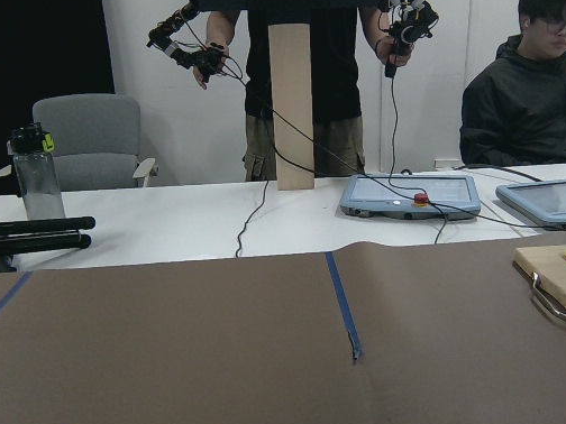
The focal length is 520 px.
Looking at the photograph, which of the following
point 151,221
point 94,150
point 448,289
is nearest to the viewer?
point 448,289

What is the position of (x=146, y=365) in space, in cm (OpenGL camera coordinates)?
(-13.1, -14.8, -51.1)

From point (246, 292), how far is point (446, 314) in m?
0.235

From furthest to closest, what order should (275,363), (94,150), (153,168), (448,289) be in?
(94,150) → (153,168) → (448,289) → (275,363)

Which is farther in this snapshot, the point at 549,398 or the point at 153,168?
the point at 153,168

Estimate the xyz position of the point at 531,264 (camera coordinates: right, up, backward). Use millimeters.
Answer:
(303, -64, -619)

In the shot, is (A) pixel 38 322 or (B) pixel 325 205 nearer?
(A) pixel 38 322

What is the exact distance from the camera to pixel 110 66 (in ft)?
7.709

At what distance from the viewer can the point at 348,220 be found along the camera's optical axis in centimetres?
111.4

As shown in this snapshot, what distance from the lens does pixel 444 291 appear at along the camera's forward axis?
606 mm

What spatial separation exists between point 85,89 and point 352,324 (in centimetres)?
213.9

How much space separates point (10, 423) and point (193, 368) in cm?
15.6

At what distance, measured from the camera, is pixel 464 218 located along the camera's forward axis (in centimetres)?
107.7

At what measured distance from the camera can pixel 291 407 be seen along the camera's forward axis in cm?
44.2

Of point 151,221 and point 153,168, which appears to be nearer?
point 151,221

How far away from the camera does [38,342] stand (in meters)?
0.560

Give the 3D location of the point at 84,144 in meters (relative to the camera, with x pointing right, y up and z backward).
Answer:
(-0.842, 0.289, -2.280)

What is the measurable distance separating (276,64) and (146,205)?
0.455 meters

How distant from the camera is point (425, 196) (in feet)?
3.539

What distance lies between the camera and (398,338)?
20.64 inches

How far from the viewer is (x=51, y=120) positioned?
88.23 inches

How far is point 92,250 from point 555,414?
862 mm

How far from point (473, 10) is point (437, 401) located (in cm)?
243.9
